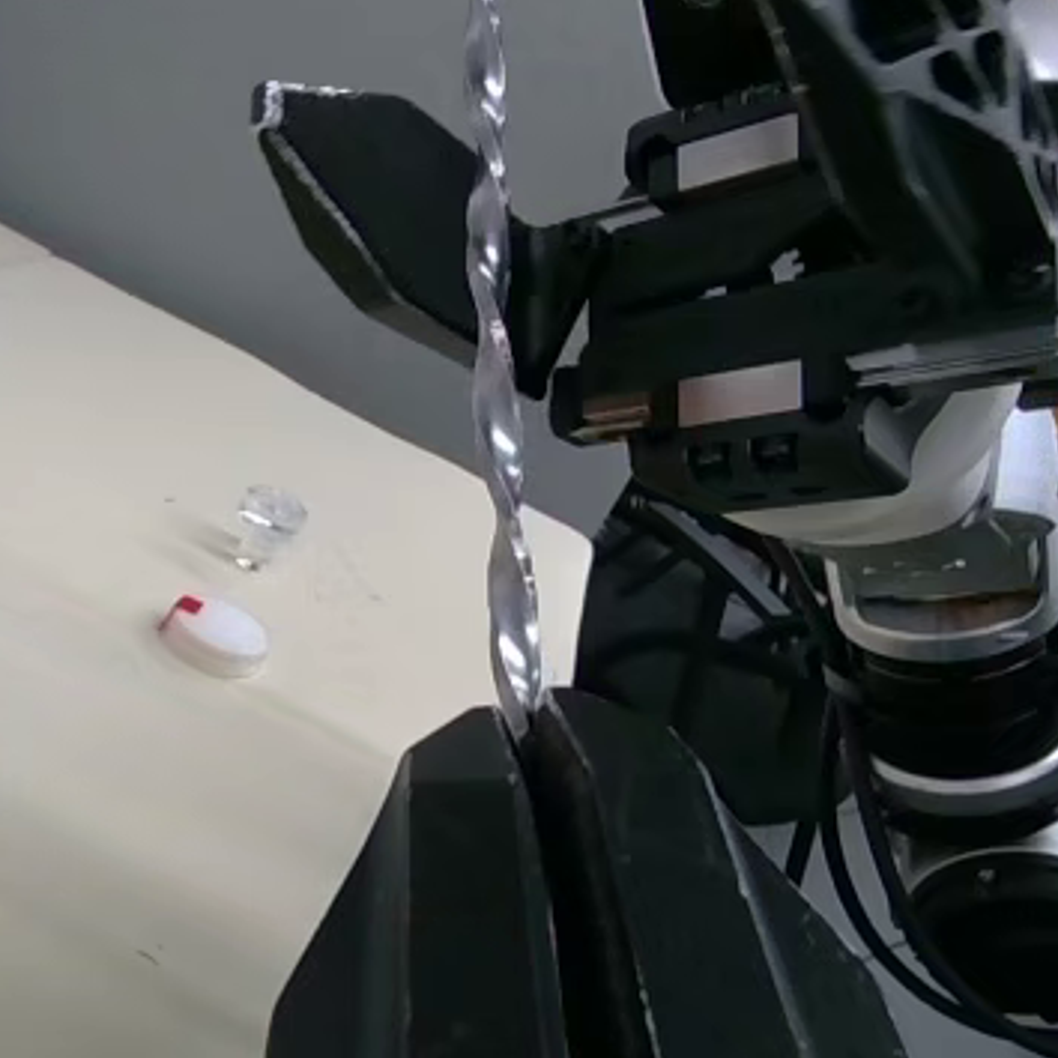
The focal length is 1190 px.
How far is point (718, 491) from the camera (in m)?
0.174
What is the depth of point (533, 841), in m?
0.071
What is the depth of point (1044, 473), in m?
0.252
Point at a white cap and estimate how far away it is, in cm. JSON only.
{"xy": [213, 632], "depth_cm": 43.1}
